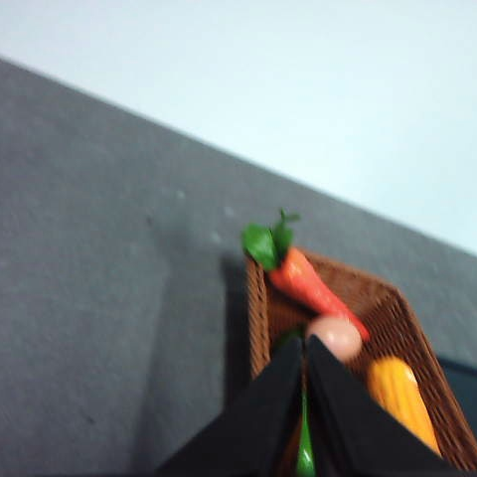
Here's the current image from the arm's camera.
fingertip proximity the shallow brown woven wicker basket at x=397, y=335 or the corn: corn
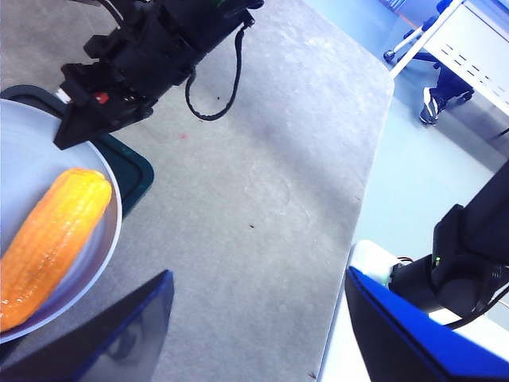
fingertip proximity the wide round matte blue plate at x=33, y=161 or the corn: corn
